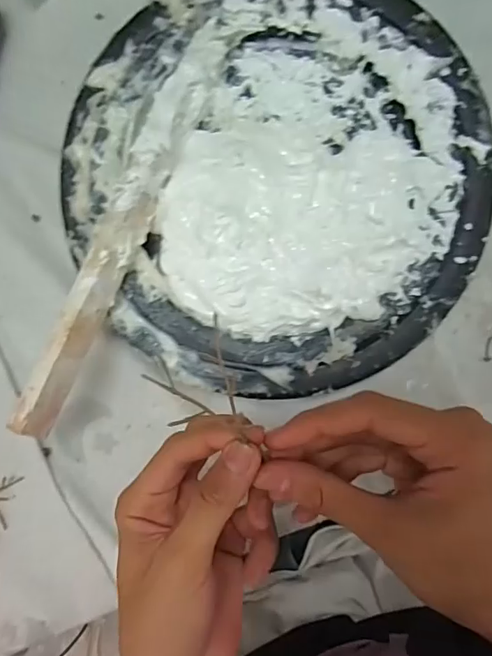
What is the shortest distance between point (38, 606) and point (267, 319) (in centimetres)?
29.2

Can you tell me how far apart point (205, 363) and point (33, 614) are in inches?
9.85

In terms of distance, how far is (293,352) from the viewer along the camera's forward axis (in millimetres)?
311

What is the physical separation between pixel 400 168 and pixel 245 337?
14.5 centimetres

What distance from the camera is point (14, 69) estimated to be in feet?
1.19

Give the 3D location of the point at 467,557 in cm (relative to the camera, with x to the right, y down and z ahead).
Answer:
(9.3, 9.7, 20.3)

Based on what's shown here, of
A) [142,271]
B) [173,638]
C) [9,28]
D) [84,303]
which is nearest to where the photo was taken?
[173,638]

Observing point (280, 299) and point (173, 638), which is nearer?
point (173, 638)

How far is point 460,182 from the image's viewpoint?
0.30 meters

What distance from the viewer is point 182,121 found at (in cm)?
30.9

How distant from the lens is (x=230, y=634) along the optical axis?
0.24m

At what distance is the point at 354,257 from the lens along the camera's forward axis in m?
0.31

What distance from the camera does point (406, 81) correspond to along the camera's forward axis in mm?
307

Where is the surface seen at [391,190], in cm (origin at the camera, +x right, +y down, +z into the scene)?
(9.2, -8.6, 31.1)

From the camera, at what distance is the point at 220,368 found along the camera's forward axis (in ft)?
1.03

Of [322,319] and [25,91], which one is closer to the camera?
[322,319]

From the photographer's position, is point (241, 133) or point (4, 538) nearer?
point (241, 133)

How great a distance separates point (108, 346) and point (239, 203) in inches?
5.68

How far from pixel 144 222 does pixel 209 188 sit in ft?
0.15

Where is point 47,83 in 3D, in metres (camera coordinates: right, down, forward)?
(-0.149, -0.183, 0.363)

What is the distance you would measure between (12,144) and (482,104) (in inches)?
12.97

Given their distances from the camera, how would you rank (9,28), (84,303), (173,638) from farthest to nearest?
1. (9,28)
2. (84,303)
3. (173,638)

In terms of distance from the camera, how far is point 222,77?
33.0 cm
